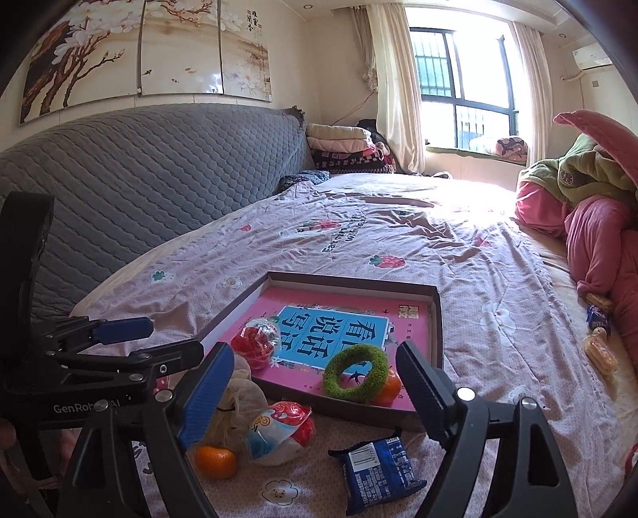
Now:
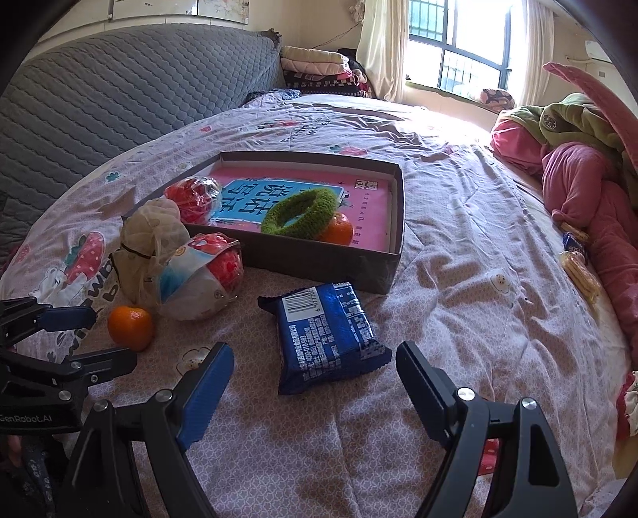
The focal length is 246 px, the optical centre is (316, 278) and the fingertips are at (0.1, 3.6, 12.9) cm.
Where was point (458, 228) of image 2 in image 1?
[489, 349]
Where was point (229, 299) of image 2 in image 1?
[306, 450]
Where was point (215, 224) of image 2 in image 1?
[280, 372]
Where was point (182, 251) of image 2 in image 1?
[267, 422]
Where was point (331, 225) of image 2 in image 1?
[384, 387]
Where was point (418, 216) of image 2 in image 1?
[454, 344]
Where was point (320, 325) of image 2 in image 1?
[377, 472]
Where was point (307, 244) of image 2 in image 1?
[365, 407]
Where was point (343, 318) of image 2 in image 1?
[393, 467]
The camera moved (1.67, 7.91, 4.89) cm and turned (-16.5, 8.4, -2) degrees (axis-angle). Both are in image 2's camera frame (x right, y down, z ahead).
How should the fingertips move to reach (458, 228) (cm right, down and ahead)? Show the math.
Same point in image 1: (489, 349)
Lens distortion: too large to triangulate
Estimated depth ≈ 25.3 cm
Right of the camera ≈ 16.9 cm
Down from the camera ≈ -6.0 cm
Offset = (right, down, depth) - fingertips = (16.9, -6.0, 25.3) - (0.1, 3.6, 12.9) = (16.8, -9.6, 12.4) cm
Between the fingers? no
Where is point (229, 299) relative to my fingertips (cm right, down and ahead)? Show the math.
Same point in image 1: (306, 450)
Lens distortion: too large to triangulate
Estimated depth ≈ 15.8 cm
Right of the camera ≈ -5.8 cm
Down from the camera ≈ 1.4 cm
Offset = (right, down, depth) - fingertips = (-5.8, 1.4, 15.8) - (0.1, 3.6, 12.9) = (-5.9, -2.2, 2.9) cm
Between the fingers? no
